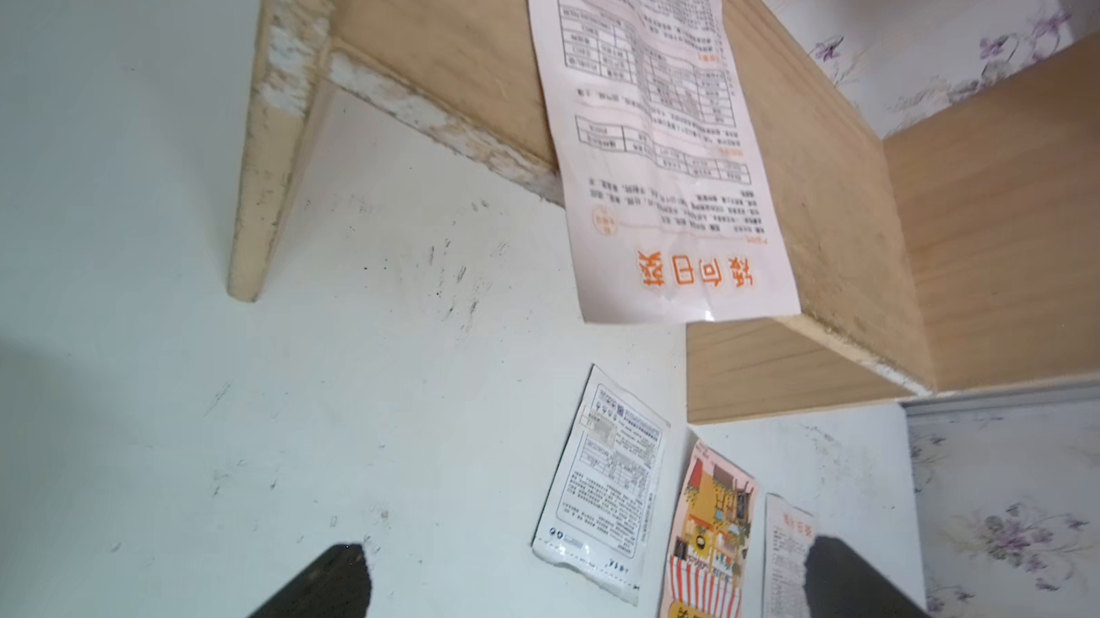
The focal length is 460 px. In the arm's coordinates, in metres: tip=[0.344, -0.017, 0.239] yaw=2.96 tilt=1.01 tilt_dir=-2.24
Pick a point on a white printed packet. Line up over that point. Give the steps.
White printed packet: pixel (594, 522)
Going straight down, the gripper lands at: (352, 522)
Offset right in the picture: about 0.176 m
Offset up in the picture: about -0.006 m
Picture right, in the arm's axes = (cos(yaw), sin(yaw)) = (cos(2.96), sin(2.96)) = (-0.984, 0.181)
Picture up, in the arm's axes = (-sin(yaw), cos(yaw)) = (-0.181, -0.984)
Move = offset right * picture right + offset up * picture up = 0.176 * (-0.984, 0.181) + (-0.006) * (-0.181, -0.984) = (-0.172, 0.038) m
New position = tip + move = (0.344, -0.017) + (-0.172, 0.038) = (0.172, 0.021) m
Length of the move = sqrt((-0.172)^2 + 0.038^2) = 0.176 m
Already lined up (within 0.02 m)? 0.176 >= 0.02, so no
